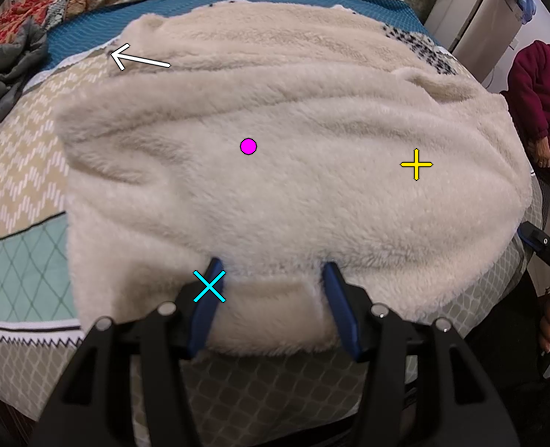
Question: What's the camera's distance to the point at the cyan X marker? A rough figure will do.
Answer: 9 cm

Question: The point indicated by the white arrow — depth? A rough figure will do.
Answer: 10 cm

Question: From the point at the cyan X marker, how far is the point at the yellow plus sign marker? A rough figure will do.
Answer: 14 cm

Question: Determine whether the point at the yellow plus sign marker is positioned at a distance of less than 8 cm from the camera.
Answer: no

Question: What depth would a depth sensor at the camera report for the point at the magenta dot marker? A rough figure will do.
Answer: 11 cm

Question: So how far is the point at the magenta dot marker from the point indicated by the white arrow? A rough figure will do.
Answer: 14 cm

